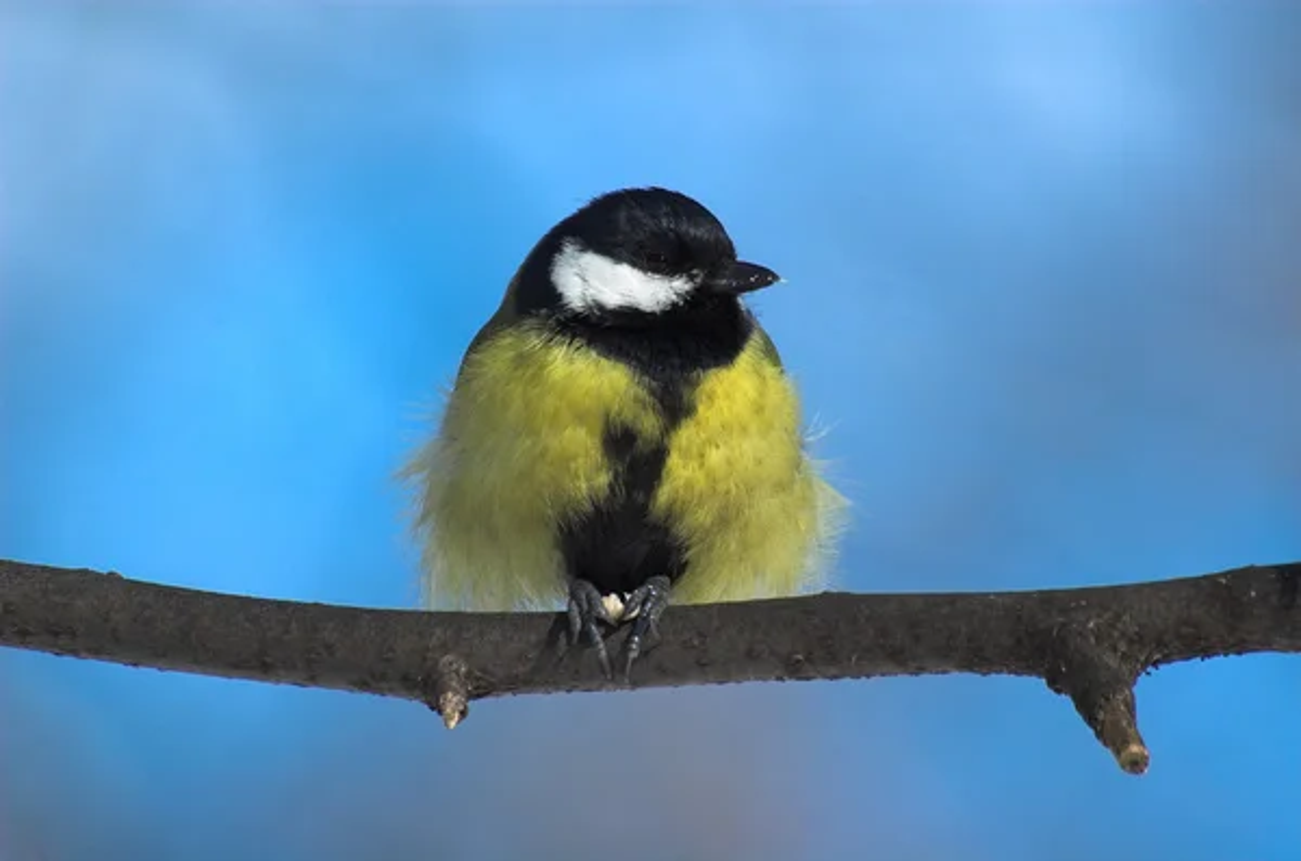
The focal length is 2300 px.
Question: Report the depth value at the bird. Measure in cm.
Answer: 35.3 cm

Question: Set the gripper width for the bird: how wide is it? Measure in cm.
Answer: 6.5 cm

